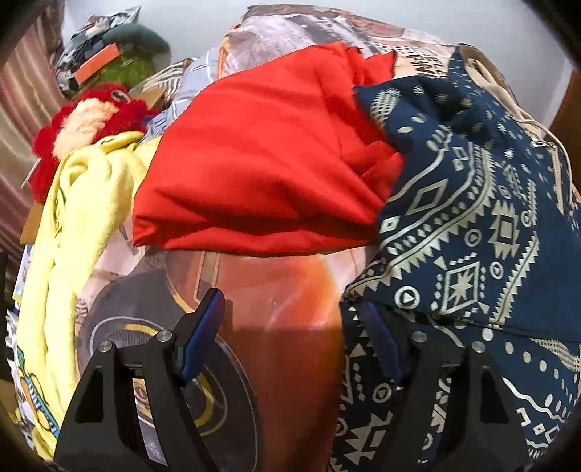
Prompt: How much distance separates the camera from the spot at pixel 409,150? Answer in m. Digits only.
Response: 0.098

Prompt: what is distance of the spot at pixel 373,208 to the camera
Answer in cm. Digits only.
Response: 12.3

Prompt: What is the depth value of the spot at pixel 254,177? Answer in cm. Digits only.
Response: 12.3

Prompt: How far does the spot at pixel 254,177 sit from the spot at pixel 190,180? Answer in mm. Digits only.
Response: 42

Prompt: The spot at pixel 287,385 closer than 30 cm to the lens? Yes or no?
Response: Yes

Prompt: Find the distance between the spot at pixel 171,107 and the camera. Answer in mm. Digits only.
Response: 284

